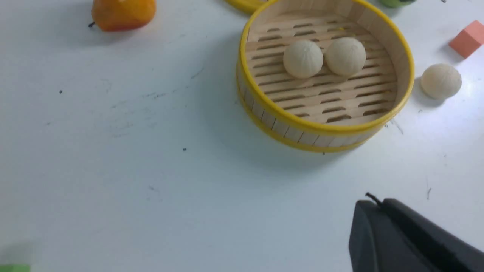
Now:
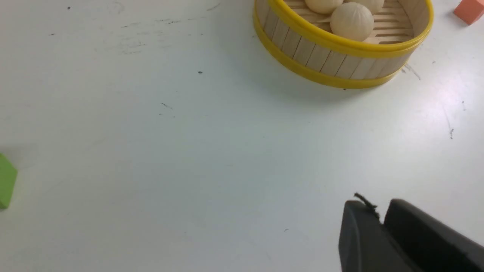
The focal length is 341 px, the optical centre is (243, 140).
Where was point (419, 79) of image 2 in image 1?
[402, 133]
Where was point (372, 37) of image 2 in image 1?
[351, 100]
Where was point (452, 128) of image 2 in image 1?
[430, 187]
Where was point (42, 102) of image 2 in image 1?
[44, 199]
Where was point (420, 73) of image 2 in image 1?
[403, 127]
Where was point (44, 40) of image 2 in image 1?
[41, 131]
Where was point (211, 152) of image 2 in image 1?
[193, 237]
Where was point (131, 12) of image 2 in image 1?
[119, 88]
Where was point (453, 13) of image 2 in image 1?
[449, 45]
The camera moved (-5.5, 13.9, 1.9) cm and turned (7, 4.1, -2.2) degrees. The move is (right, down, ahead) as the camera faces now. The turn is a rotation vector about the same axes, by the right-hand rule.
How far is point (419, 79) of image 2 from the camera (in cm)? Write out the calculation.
In image 1: (402, 133)
Lens distortion: small
Corrected for the turn = (402, 133) rotated by (-7, -4.1, 2.2) degrees = (373, 180)
Parallax in y = 180 - 79 = 101 px
Pixels from centre = 180 - 140 = 40 px
Depth = (focal length * move down - pixels from centre * move ahead) / parallax = (341 * 13.9 - 40 * 1.9) / 101 = (4739.9 - 76) / 101 = 4663.9 / 101 = 46.2 cm
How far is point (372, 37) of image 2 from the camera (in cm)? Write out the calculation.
In image 1: (351, 100)
Lens distortion: small
Corrected for the turn = (351, 100) rotated by (-7, -4.1, 2.2) degrees = (325, 146)
Parallax in y = 146 - 37 = 109 px
Pixels from centre = 146 - 140 = 6 px
Depth = (focal length * move down - pixels from centre * move ahead) / parallax = (341 * 13.9 - 6 * 1.9) / 109 = (4739.9 - 11.4) / 109 = 4728.5 / 109 = 43.4 cm
